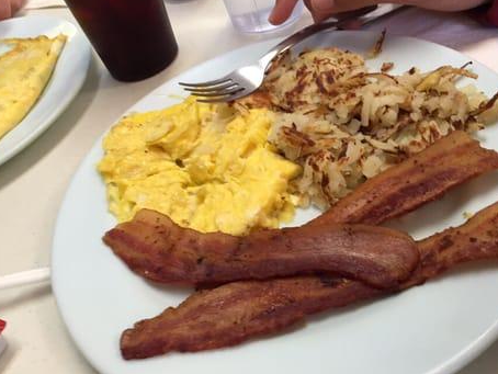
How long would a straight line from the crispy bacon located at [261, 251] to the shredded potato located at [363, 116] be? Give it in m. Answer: Approximately 0.108 meters
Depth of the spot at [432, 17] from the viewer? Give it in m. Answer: Approximately 0.528 meters
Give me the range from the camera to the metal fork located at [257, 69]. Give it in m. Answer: Approximately 0.511 meters
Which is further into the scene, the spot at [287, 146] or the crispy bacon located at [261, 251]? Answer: The spot at [287, 146]
